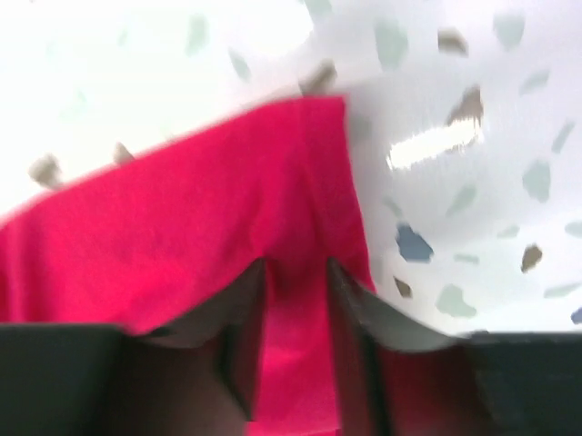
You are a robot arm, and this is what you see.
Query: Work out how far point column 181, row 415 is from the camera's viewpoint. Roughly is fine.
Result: 50 millimetres
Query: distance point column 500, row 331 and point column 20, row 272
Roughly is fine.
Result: 232 millimetres
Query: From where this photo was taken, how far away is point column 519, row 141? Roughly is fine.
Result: 128 millimetres
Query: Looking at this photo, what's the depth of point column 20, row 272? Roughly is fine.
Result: 171 millimetres
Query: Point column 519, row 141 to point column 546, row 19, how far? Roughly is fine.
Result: 38 millimetres
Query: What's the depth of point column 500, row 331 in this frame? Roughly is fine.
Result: 168 millimetres
